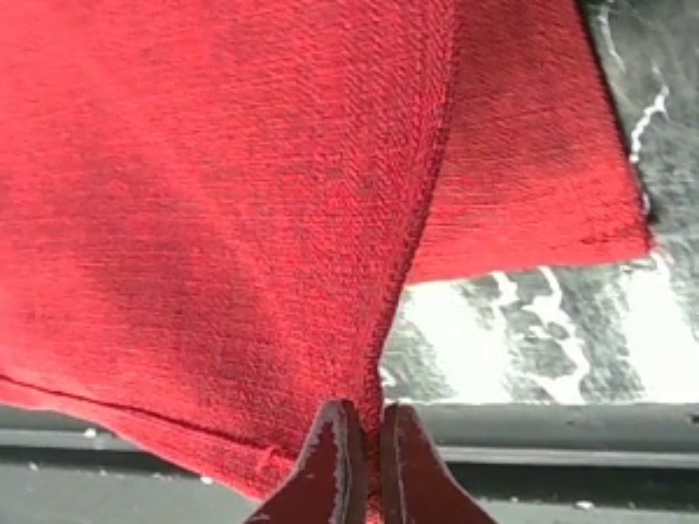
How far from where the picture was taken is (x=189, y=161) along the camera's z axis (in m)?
0.220

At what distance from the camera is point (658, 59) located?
0.557ft

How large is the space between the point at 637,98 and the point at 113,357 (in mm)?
152

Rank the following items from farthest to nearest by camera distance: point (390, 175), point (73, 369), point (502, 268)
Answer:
point (73, 369) → point (502, 268) → point (390, 175)

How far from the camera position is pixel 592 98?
7.04 inches

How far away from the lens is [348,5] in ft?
0.595

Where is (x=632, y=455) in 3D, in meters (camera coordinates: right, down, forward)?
(0.082, 0.056, 0.259)

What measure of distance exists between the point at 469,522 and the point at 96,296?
18.0 cm

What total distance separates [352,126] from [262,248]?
40 mm

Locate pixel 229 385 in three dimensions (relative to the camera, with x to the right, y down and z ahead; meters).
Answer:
(-0.030, 0.031, 0.227)

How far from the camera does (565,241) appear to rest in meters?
0.203

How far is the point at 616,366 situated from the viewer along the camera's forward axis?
8.96 inches

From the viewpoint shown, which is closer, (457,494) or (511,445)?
(457,494)

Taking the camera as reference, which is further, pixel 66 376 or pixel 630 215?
pixel 66 376

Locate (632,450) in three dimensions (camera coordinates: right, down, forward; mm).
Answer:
(82, 54, 257)

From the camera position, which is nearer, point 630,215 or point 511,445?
point 630,215

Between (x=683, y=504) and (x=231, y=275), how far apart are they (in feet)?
0.471

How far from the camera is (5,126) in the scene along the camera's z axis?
0.823ft

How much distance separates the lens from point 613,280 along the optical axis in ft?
0.687

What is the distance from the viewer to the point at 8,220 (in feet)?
0.867

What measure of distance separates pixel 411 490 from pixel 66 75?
168 mm

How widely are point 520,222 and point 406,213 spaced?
0.038 meters

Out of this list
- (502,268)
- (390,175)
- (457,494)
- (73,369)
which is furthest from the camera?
(73,369)
